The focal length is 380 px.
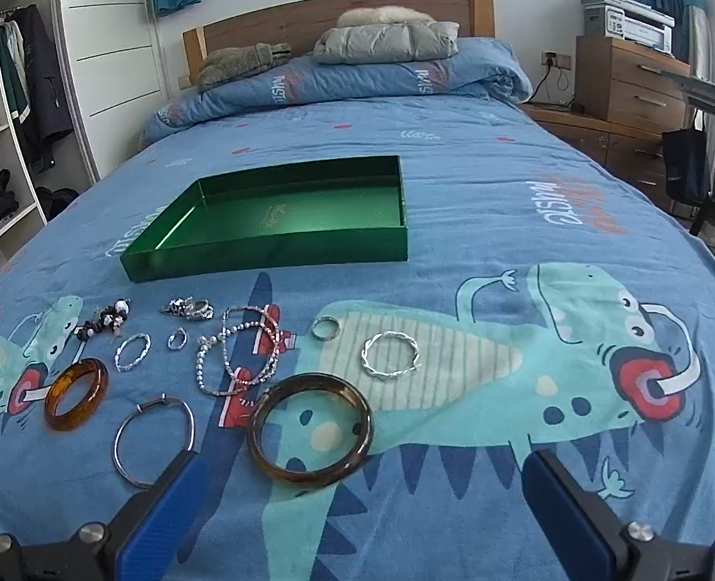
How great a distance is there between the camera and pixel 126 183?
795mm

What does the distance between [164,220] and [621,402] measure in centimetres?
50.6

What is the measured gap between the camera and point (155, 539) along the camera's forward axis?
64 millimetres

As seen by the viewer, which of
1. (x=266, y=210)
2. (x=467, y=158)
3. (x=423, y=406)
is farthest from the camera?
(x=467, y=158)

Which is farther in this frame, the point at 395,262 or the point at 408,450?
the point at 395,262

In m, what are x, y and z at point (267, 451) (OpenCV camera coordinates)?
(-0.053, 0.093, 0.201)

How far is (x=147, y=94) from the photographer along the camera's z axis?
1.623 meters

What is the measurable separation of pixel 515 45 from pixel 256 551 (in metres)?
2.090

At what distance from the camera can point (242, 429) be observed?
0.703 ft

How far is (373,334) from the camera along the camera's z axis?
266 millimetres

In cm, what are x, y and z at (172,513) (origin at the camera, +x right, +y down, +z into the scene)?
(-4.8, 5.5, 7.5)

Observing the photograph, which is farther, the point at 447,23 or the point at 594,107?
the point at 594,107

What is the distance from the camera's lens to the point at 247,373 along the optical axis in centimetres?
24.9

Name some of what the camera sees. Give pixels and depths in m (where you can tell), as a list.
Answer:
- folded jacket [387, 41]: 1.181 m
- silver hoop [154, 440]
- dark bangle [312, 429]

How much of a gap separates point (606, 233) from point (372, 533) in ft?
1.254

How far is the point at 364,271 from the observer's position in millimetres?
323

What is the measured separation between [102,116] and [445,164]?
165.9 cm

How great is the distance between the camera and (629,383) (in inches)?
7.77
